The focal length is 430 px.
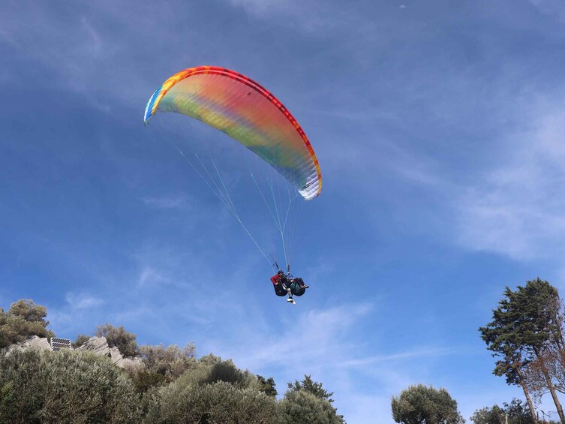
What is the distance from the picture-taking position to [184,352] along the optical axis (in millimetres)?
49172

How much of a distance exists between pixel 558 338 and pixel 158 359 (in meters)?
42.3

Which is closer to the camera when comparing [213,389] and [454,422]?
[213,389]

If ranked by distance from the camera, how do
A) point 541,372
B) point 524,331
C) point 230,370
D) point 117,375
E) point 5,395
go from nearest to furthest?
point 5,395
point 117,375
point 230,370
point 541,372
point 524,331

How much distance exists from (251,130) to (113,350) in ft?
113

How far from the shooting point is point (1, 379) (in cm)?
1690

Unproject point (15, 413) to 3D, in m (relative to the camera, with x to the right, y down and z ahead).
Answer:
(-10.25, 7.72, 16.04)

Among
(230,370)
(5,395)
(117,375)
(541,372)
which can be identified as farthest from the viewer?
(541,372)

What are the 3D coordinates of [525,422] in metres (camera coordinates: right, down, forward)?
(26.15, 22.68, 46.70)

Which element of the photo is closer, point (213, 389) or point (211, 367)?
point (213, 389)

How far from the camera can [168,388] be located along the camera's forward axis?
892 inches

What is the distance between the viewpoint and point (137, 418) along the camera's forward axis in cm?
1886

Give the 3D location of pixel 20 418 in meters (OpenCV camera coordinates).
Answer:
(-10.05, 7.89, 16.05)

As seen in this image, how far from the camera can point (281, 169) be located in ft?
71.6

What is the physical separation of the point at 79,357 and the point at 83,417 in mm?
4016

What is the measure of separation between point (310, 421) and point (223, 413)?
31.4 ft

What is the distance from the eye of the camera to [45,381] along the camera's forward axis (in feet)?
54.9

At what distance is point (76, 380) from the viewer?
56.3 ft

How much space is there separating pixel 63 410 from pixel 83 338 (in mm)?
36154

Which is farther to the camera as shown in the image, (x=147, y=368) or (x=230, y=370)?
(x=147, y=368)

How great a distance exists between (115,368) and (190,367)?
886 inches

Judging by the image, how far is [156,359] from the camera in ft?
154

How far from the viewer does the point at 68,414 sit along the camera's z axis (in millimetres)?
16212
